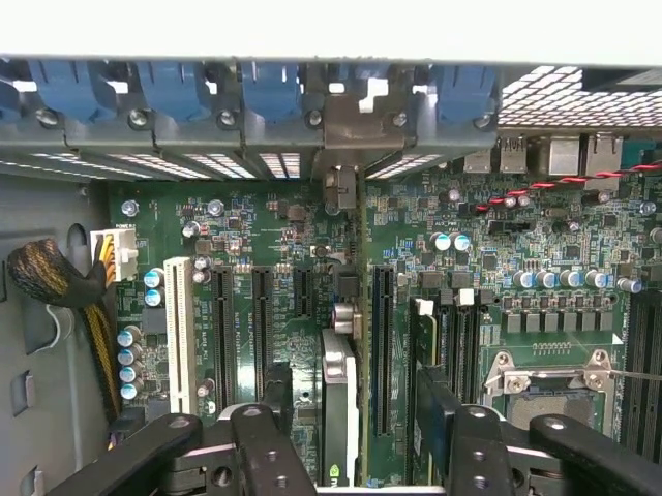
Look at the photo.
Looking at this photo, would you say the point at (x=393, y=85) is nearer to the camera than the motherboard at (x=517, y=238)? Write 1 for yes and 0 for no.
1

